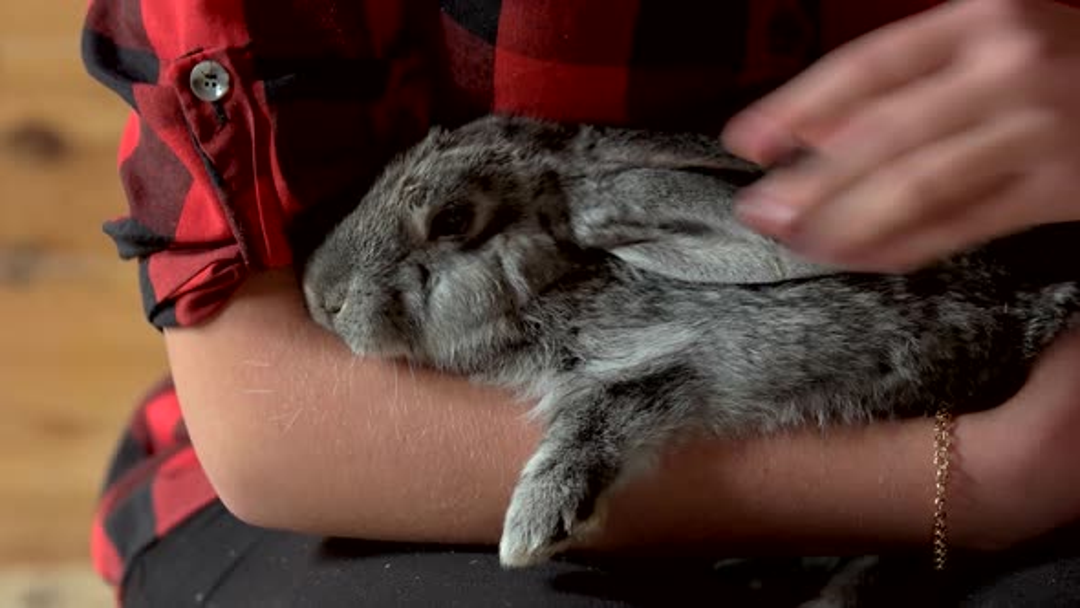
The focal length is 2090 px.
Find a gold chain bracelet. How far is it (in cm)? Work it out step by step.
Position in the image: (941, 484)
Opposite edges: (939, 570), (943, 405)
Size in the image = sqrt((943 - 939)**2 + (570 - 405)**2) = 165 px
Actual size ~ 5.3 cm
Distance from the camera = focal length * actual size / size in the image = 2090 * 5.3 / 165 = 67.1 cm
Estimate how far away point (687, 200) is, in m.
0.64
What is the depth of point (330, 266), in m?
0.66
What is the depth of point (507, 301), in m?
0.67
